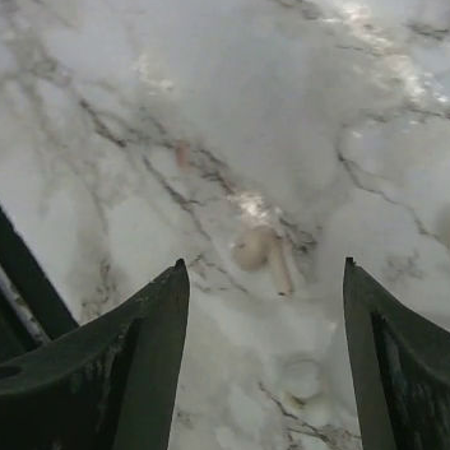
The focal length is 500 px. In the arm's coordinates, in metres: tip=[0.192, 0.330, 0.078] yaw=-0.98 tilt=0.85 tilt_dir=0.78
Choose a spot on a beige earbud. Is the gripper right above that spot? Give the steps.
Beige earbud: at (258, 247)
Going straight down, the gripper lands at: (303, 253)
Gap right in the image ≈ -0.019 m
Gap up in the image ≈ 0.002 m
Image right, in the arm's axes = (cos(yaw), sin(yaw)) = (cos(-0.98), sin(-0.98)) = (0.557, -0.830)
Image up, in the arm's axes = (-sin(yaw), cos(yaw)) = (0.830, 0.557)
Move = gap right · image right + gap up · image up = -0.019 · (0.557, -0.830) + 0.002 · (0.830, 0.557) = (-0.009, 0.017) m
New position = tip + move = (0.192, 0.330) + (-0.009, 0.017) = (0.183, 0.347) m
Length of the move = √((-0.009)² + 0.017²) = 0.019 m
Lined up (within 0.02 m)? 0.019 < 0.02, so yes
